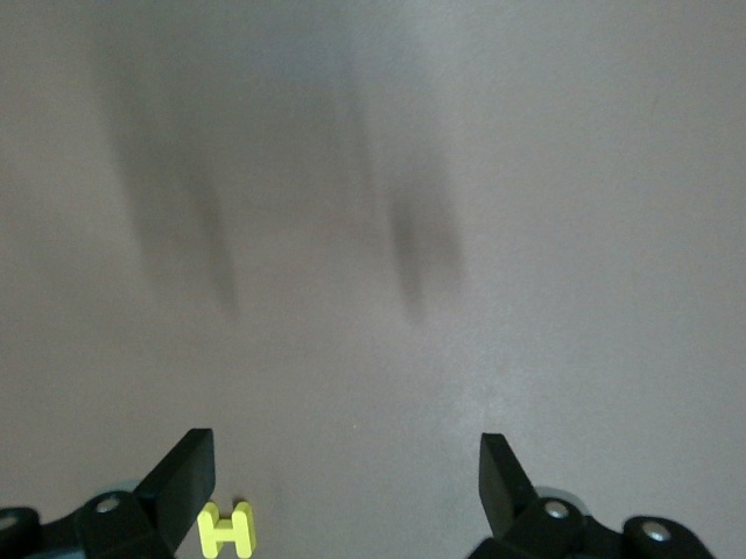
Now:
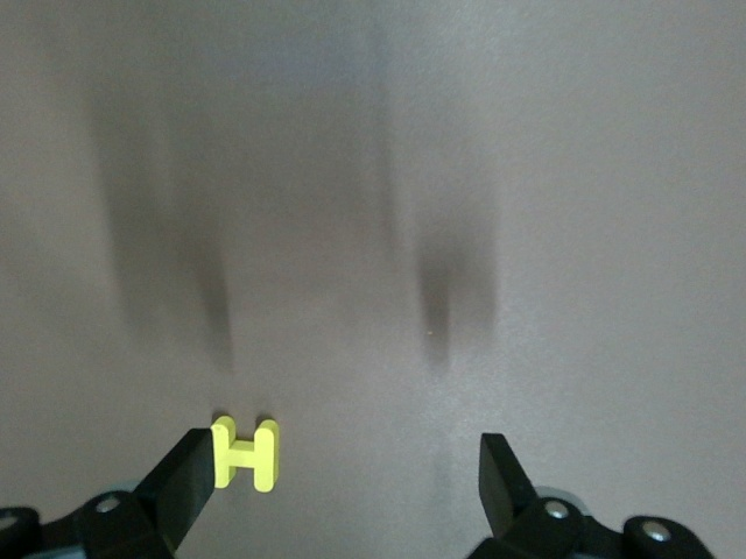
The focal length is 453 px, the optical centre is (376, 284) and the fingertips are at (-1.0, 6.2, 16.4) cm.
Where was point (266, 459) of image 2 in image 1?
[243, 535]
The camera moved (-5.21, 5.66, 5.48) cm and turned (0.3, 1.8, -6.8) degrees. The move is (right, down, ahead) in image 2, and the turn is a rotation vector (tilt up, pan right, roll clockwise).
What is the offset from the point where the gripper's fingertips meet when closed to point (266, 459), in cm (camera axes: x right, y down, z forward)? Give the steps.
Same point in image 1: (243, 535)
Lens distortion: small
Corrected for the turn = (243, 535) rotated by (-0.3, -1.8, 6.8) degrees = (198, 522)
Shift in x = 198 - 266 = -68 px
Pixels from centre = 198 - 376 = -178 px
Depth = (focal length × move right - pixels from centre × move ahead) / shift = (453 × (-5.21) - (-178) × 5.48) / (-68) = (-2360.13 - (-975.44)) / (-68) = -1384.69 / (-68) = 20.4 cm
Right of the camera = (x - centre x) × depth / focal length = (266 - 376) × 20.4 / 453 = -5.0 cm
Down from the camera = (y - centre y) × depth / focal length = (459 - 284) × 20.4 / 453 = 7.9 cm
From the fingertips = (right, down, depth) - fingertips = (-5.0, 7.9, 20.4) - (-1.0, 6.2, 16.4) = (-4.0, 1.7, 4.0) cm
Would closing now pinch that exact spot? no
